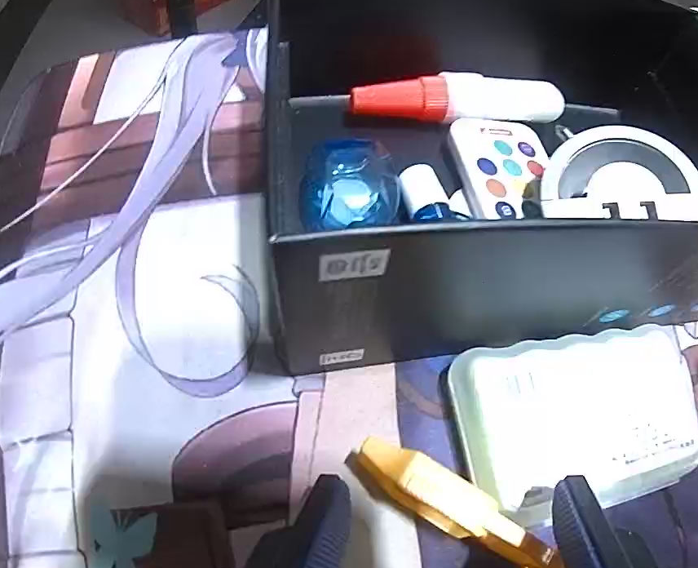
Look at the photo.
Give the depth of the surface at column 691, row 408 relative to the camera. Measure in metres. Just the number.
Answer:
0.131
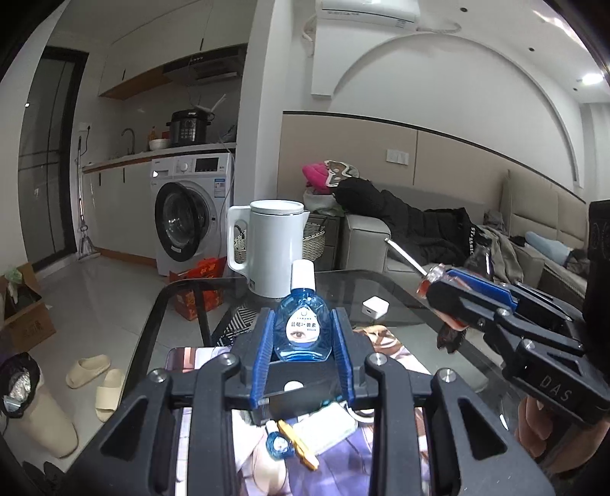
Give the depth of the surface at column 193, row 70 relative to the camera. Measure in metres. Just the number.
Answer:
1.323
